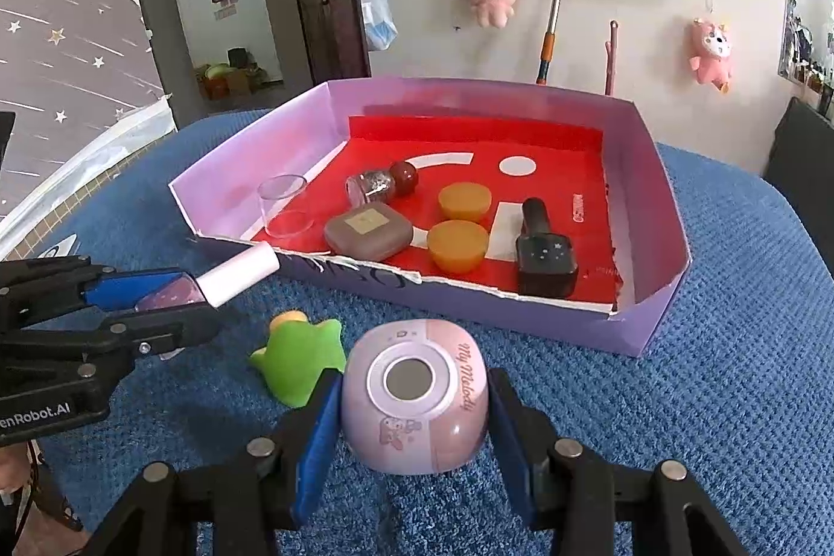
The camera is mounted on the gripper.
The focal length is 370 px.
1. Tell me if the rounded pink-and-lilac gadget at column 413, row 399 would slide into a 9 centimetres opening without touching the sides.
yes
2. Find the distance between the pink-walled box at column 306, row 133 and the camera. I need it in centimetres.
The pink-walled box at column 306, row 133 appears at a camera distance of 34.8 centimetres.
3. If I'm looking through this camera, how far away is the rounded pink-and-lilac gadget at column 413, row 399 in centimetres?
The depth of the rounded pink-and-lilac gadget at column 413, row 399 is 10.3 centimetres.
